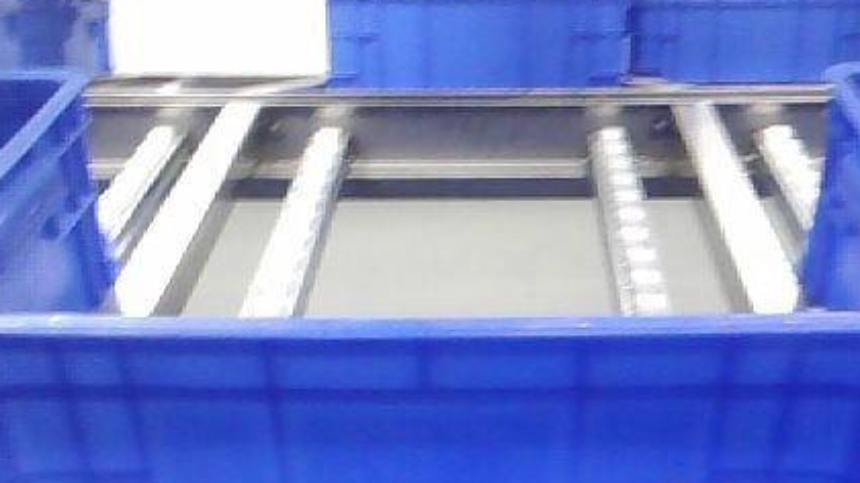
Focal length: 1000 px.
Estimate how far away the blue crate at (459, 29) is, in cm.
128.1
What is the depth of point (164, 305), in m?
0.74
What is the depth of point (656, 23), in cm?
154.0
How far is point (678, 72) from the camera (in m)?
1.56
